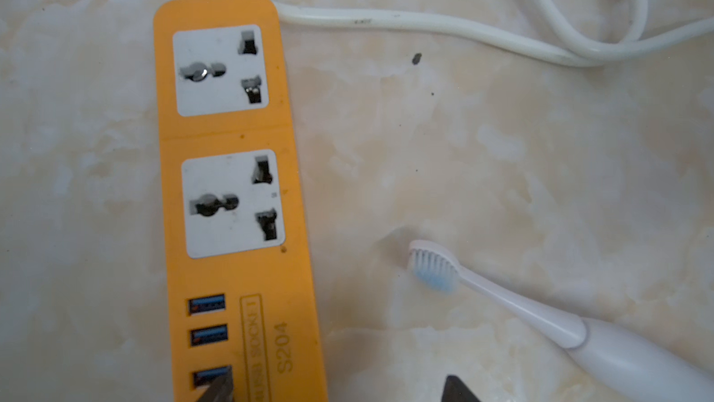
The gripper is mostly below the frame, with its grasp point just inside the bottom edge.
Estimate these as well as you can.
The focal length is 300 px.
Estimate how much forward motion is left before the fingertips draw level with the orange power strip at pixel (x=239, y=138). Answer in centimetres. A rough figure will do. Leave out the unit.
5
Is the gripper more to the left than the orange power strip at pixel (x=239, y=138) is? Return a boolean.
false
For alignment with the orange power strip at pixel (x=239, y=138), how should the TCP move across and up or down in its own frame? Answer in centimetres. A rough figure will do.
4 to the left, 6 up
